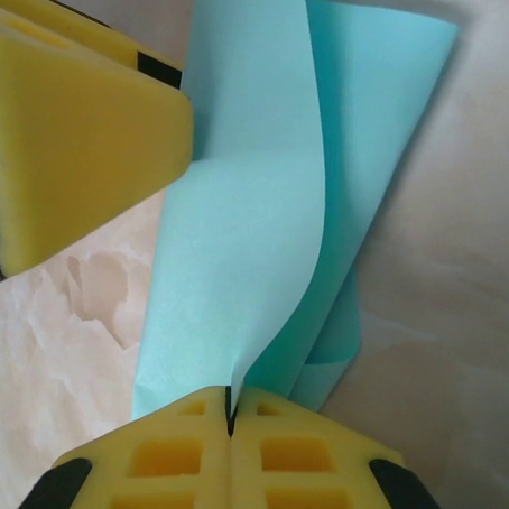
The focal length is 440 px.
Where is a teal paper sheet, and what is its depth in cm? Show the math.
Pixel: (268, 216)
Edge pixels: (263, 386), (328, 2)
Span in the image = √((328 - 263)² + (386 - 2)²) = 389 px
True span ≈ 7.5 cm
Depth = focal length · true span / span in the image = 440 · 7.5 / 389 = 8.5 cm
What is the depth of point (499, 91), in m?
0.07
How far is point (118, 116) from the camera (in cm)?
7.0
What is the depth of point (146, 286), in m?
0.13
